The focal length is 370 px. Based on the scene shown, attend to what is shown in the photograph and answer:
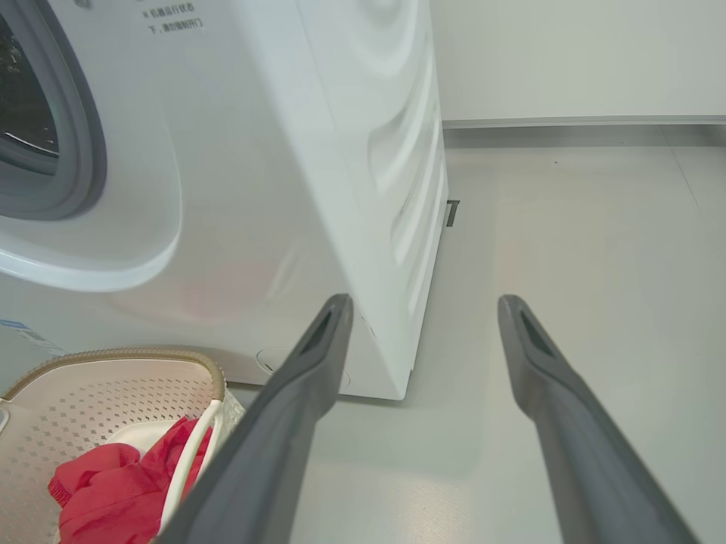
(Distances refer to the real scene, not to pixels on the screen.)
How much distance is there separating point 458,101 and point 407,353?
0.580 meters

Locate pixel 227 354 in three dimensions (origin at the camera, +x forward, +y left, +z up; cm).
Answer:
(45.2, 16.1, -9.8)

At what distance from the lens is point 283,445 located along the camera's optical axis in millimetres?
65

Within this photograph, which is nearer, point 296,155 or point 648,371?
point 296,155

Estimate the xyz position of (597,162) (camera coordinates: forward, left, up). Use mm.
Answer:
(733, -485, 232)

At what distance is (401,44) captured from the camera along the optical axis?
16.41 inches

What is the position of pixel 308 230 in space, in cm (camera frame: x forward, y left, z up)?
(26.4, 3.8, 2.9)

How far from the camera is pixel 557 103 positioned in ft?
2.365

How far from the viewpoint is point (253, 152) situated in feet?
0.748

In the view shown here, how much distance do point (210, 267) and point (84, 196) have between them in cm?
11.5

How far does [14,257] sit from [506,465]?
0.591 meters

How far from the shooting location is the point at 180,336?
44.5cm

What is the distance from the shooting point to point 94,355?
0.454 metres

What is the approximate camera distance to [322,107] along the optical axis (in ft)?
0.810

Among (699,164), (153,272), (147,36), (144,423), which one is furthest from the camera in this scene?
(699,164)

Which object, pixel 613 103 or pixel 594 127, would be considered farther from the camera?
pixel 594 127

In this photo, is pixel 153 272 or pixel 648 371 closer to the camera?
pixel 153 272

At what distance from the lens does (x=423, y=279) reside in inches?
21.23

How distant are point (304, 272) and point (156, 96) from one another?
14.1 centimetres

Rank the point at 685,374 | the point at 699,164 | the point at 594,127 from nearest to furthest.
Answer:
the point at 685,374 < the point at 699,164 < the point at 594,127

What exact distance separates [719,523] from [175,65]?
0.573 m

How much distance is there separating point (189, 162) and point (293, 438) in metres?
0.223

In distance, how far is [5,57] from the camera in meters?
0.366
